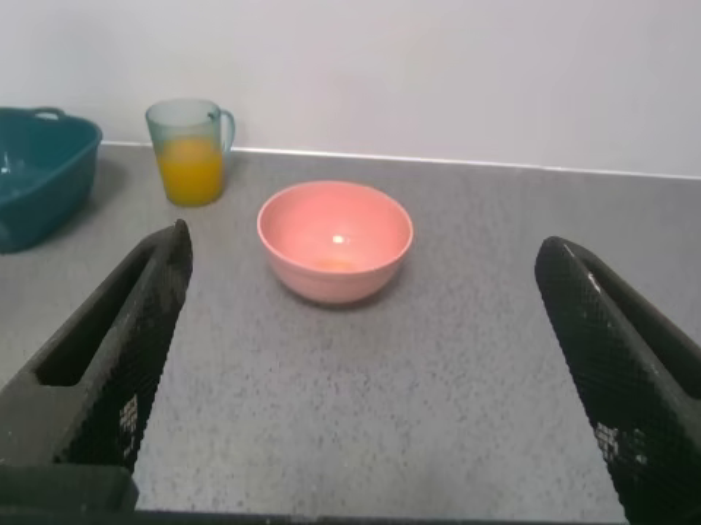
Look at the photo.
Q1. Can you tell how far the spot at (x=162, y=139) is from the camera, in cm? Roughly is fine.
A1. 52 centimeters

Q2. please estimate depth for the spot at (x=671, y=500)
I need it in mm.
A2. 76 millimeters

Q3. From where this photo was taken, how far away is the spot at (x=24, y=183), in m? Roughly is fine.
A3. 0.58 meters

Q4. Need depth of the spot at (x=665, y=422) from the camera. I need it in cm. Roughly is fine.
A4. 8 centimeters

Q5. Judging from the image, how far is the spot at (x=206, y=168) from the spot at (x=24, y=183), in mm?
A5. 252 millimeters

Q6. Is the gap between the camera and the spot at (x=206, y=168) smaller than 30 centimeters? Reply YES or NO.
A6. NO

